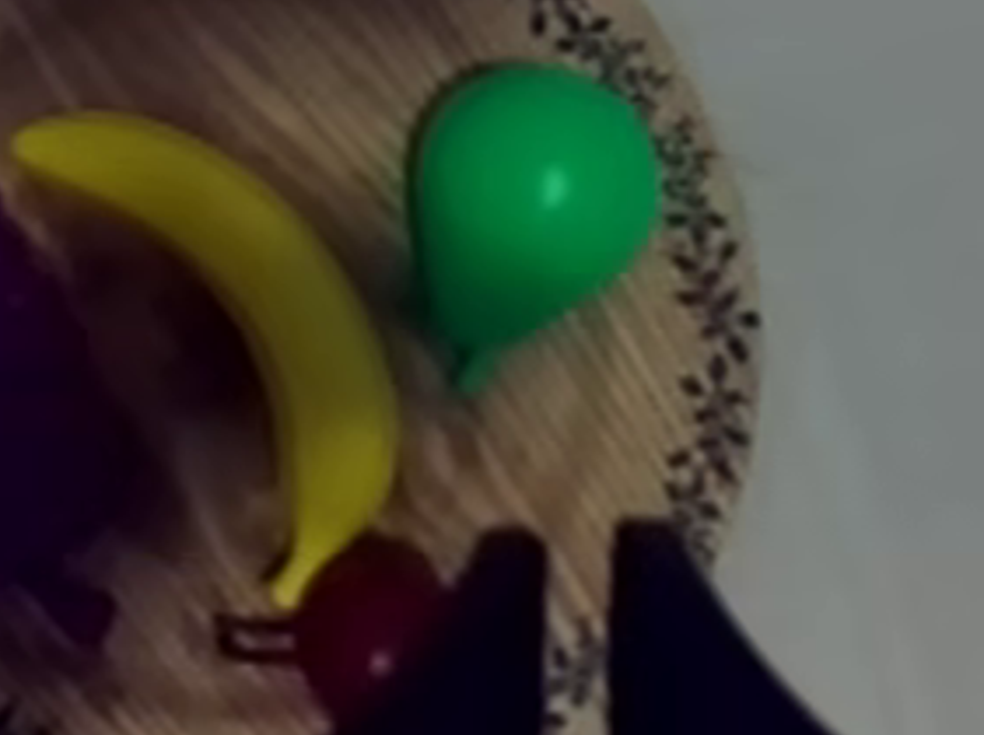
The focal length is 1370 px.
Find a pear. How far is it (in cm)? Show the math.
Position in the image: (534, 197)
Endpoints: (412, 277), (634, 106)
Size in the image = √((634 - 412)² + (277 - 106)²) = 280 px
Actual size ≈ 7.5 cm
Distance from the camera = focal length × actual size / size in the image = 1370 × 7.5 / 280 = 36.7 cm
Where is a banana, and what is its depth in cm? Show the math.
Position in the image: (274, 327)
Endpoints: (121, 112), (362, 531)
Size in the image = √((362 - 121)² + (531 - 112)²) = 483 px
Actual size ≈ 12.7 cm
Distance from the camera = focal length × actual size / size in the image = 1370 × 12.7 / 483 = 36.0 cm
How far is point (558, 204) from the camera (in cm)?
34.3
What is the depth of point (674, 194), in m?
0.406
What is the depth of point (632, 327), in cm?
40.3
